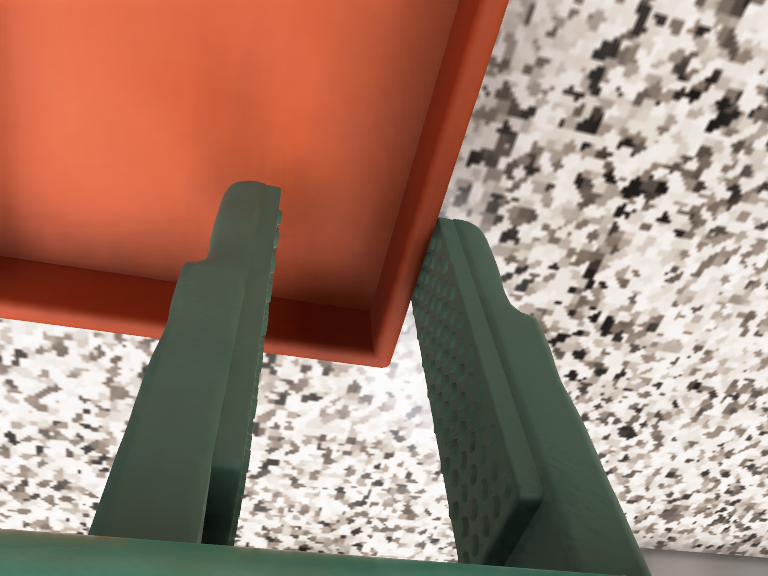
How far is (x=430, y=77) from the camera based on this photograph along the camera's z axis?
0.420 feet

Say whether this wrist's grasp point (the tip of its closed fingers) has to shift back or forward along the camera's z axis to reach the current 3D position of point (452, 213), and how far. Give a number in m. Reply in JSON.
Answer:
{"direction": "forward", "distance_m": 0.035}

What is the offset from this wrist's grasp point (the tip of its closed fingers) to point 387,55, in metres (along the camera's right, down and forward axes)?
(0.009, -0.030, -0.020)

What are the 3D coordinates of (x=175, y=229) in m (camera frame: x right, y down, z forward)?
(-0.048, -0.013, 0.143)

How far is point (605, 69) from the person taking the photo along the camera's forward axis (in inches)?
6.30

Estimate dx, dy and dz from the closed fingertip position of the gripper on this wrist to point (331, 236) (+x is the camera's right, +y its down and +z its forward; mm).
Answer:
(-4, 4, 2)

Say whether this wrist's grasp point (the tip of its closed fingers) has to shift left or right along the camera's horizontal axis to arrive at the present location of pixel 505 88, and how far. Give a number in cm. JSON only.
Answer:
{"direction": "right", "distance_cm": 3.9}

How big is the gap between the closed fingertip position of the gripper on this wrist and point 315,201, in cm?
0.9

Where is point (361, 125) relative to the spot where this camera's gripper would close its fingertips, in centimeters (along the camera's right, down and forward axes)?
(0.3, -1.8, -1.3)

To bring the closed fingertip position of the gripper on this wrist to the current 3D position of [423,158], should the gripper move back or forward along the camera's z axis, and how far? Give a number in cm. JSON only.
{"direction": "back", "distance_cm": 1.8}

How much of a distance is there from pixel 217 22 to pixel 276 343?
0.067 metres

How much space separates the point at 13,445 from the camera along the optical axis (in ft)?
0.721

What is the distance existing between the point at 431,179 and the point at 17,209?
0.298 feet

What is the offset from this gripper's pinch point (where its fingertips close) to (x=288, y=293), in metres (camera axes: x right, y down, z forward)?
(-0.016, 0.018, 0.011)

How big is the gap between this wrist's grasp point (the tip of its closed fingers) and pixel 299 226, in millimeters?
12

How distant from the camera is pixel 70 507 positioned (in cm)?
24.1

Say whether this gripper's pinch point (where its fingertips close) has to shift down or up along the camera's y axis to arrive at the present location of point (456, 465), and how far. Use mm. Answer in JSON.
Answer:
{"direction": "down", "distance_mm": 44}

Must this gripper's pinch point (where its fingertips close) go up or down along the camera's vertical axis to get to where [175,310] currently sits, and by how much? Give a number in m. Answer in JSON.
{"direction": "down", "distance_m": 0.019}

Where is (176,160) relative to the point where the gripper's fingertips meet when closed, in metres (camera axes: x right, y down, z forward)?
(-0.036, -0.011, -0.011)

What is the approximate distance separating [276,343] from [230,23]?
67 millimetres
